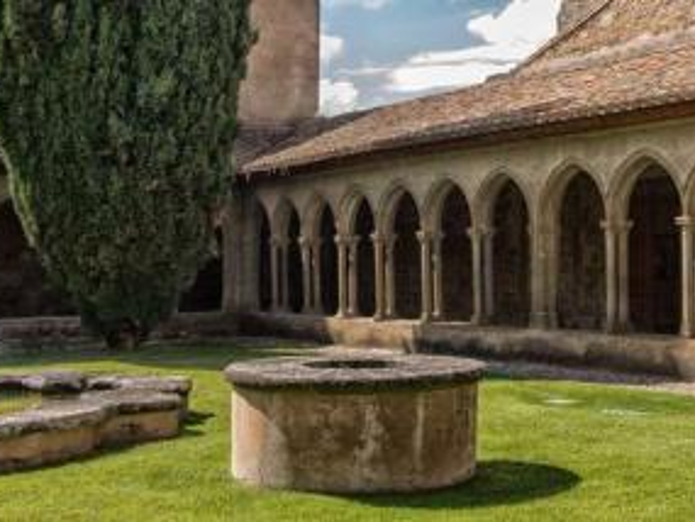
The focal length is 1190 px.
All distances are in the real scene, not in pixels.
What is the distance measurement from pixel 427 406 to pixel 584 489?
0.94 meters

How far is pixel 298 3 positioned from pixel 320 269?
7.11 meters

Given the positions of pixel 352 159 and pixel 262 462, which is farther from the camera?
pixel 352 159

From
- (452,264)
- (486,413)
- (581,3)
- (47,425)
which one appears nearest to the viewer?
(47,425)

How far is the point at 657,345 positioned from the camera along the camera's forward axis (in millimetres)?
12371

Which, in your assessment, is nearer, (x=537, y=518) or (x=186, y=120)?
(x=537, y=518)

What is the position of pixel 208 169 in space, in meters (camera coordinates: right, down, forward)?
(-1.92, -1.27, 16.80)

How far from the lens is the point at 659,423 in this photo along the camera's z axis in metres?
8.48

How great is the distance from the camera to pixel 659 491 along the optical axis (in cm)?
609

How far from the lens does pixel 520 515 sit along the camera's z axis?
5.56 meters

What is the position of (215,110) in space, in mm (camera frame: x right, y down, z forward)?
(-1810, -2072, 16669)

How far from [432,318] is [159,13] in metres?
5.43

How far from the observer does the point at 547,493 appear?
6064 mm

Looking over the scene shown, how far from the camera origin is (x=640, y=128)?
1271cm

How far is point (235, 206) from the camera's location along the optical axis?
20.7 meters

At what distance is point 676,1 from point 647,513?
13.0 metres

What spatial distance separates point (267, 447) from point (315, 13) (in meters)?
19.6

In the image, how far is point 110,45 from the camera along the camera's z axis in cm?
1583

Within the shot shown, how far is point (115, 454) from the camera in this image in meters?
7.59

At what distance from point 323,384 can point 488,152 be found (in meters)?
9.41

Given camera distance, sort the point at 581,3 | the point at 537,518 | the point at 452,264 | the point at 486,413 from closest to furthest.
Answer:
the point at 537,518, the point at 486,413, the point at 452,264, the point at 581,3

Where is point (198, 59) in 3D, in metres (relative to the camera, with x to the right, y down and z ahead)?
(-1.99, -2.71, 16.28)

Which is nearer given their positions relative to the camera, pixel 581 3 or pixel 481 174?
pixel 481 174
